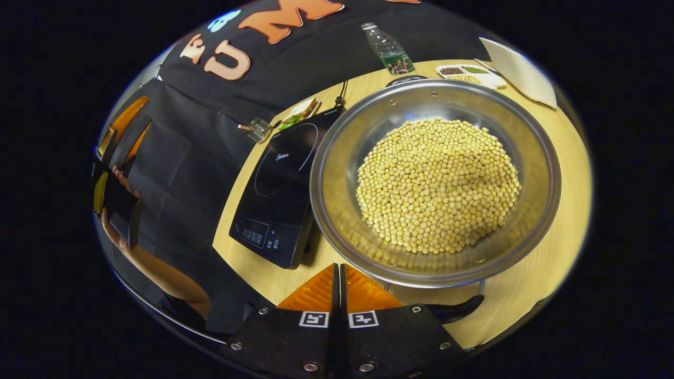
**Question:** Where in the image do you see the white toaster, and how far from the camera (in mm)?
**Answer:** I can't tell, because I don't see any white toaster.

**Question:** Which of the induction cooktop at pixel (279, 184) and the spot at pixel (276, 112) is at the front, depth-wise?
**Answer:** The induction cooktop at pixel (279, 184)

